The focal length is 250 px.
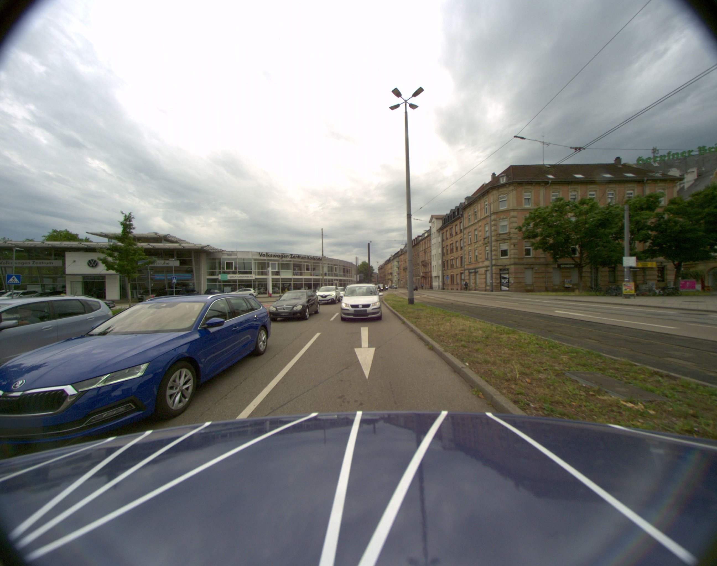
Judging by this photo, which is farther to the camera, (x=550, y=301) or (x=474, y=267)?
(x=474, y=267)

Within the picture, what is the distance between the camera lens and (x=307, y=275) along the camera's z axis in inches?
1819

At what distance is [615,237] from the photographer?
2969cm

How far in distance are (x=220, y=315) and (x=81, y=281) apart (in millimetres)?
42432

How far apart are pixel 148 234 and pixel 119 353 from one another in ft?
156

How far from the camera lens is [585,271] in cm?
3530

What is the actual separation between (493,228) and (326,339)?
37.2 metres

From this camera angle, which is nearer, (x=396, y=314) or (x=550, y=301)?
(x=396, y=314)

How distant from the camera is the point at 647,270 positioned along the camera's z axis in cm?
3523

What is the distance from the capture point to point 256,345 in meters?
5.56

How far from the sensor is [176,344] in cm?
336

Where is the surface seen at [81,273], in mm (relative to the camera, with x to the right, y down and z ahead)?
(-35147, -1599, 31738)

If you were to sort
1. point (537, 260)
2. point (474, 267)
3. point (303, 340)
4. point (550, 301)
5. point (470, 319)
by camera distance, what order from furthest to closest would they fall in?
point (474, 267)
point (537, 260)
point (550, 301)
point (470, 319)
point (303, 340)

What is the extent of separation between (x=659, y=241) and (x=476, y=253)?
20.2 m

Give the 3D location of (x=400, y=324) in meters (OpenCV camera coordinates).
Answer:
(1.62, 1.55, 10.15)

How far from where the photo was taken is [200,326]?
12.8 ft

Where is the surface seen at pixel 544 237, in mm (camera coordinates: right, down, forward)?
(21719, -5685, 29685)

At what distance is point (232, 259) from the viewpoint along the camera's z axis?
131 ft

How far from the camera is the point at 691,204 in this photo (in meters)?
28.7

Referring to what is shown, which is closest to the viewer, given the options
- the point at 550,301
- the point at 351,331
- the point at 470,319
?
the point at 351,331

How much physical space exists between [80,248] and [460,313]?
44.8m

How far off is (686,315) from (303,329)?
1705 cm

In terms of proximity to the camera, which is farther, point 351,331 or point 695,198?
point 695,198
